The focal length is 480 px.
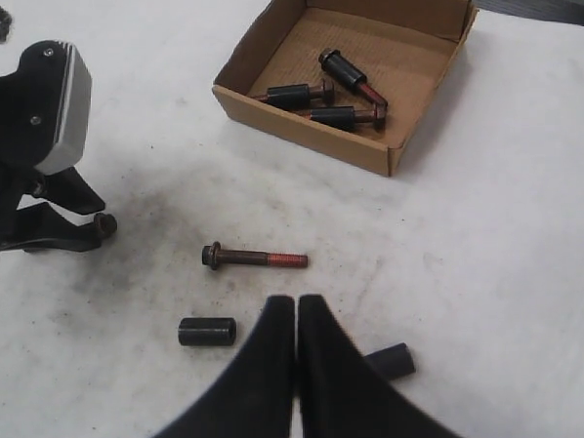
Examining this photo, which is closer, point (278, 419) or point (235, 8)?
point (278, 419)

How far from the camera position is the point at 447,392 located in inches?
11.40

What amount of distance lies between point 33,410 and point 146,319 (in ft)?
0.297

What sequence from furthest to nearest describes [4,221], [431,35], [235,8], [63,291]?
[235,8], [431,35], [63,291], [4,221]

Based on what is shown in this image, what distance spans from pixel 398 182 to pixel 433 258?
6.3 cm

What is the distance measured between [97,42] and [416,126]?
33.3cm

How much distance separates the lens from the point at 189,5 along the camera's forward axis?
47.8cm

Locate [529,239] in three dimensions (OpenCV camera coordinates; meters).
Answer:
(0.158, 0.013, 0.320)

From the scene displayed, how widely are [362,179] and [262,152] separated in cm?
8.5

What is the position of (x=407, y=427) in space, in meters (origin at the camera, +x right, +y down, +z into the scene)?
(0.016, 0.028, 0.066)

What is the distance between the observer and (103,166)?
1.336ft

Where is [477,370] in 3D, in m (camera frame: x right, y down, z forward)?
(0.111, 0.090, 0.292)

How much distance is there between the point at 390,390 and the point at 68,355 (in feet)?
1.050

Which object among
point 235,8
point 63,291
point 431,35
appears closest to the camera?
point 63,291

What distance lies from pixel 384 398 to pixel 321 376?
11 millimetres

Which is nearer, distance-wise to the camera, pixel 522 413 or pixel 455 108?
pixel 522 413

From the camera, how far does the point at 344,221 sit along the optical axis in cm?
34.8

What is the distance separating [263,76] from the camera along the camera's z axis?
418 mm

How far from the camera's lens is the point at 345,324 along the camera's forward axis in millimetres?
317

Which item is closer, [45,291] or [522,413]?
[522,413]

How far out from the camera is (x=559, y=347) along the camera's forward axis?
0.290 meters

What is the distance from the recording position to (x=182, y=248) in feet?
1.186

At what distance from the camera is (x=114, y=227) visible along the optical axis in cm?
37.7
